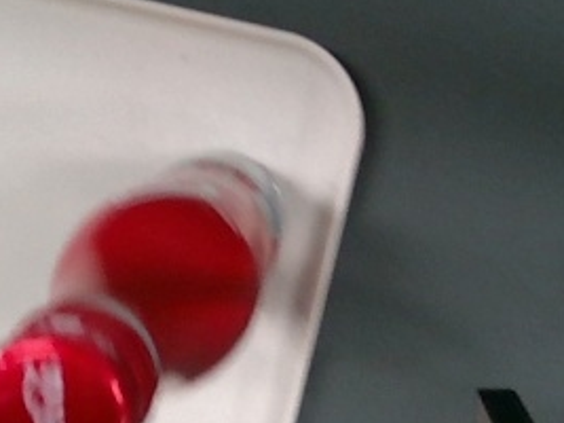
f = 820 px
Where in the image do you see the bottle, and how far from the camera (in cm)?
column 163, row 282, 18.5 centimetres
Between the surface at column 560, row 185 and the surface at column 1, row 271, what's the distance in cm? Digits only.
22.2
